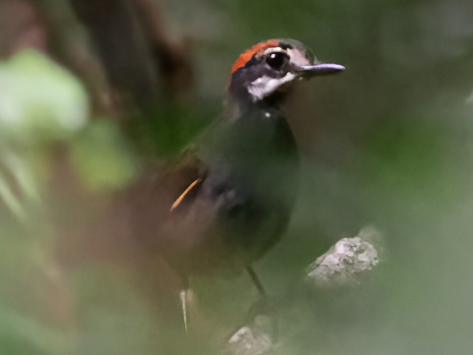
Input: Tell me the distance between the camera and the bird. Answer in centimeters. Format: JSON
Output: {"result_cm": 37}
